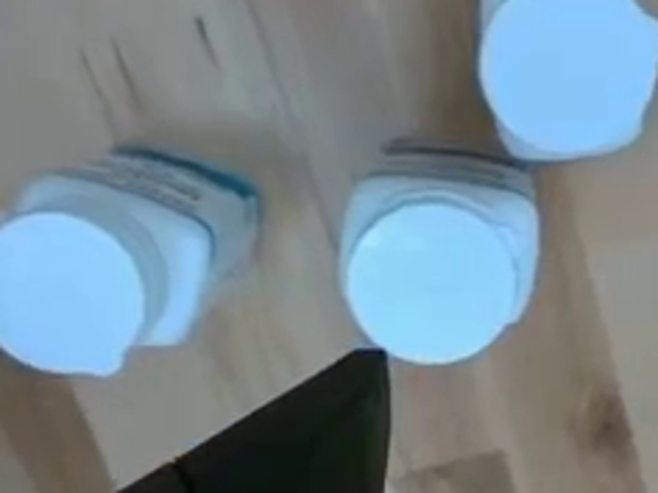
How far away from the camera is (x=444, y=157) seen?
0.268 m

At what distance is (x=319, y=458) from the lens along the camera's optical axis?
0.082 meters

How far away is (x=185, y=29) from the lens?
286 mm

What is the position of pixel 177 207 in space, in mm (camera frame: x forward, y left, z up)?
(244, 37, 10)

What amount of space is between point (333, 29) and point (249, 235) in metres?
0.067

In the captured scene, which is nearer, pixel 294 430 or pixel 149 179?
pixel 294 430

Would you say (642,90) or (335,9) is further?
(335,9)

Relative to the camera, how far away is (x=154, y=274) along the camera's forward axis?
0.741 ft

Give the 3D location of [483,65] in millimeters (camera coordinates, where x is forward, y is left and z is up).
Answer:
(191, -33, 39)

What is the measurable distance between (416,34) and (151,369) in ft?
0.463

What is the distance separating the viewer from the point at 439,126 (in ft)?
0.918

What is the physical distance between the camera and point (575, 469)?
0.302 meters

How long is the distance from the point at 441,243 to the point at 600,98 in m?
0.048

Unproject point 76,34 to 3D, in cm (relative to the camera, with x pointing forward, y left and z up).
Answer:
(29.3, 7.4, 6.4)

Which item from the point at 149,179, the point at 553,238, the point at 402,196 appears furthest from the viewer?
the point at 553,238

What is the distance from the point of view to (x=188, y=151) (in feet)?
0.971

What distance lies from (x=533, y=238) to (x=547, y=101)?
0.048 m

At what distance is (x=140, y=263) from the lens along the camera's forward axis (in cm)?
22.1

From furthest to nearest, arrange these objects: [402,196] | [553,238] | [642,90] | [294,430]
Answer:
[553,238] → [402,196] → [642,90] → [294,430]

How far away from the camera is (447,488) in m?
0.312

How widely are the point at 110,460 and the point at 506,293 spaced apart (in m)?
0.180

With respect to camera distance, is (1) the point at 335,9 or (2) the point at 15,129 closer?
(1) the point at 335,9

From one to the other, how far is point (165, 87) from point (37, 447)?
0.132 m
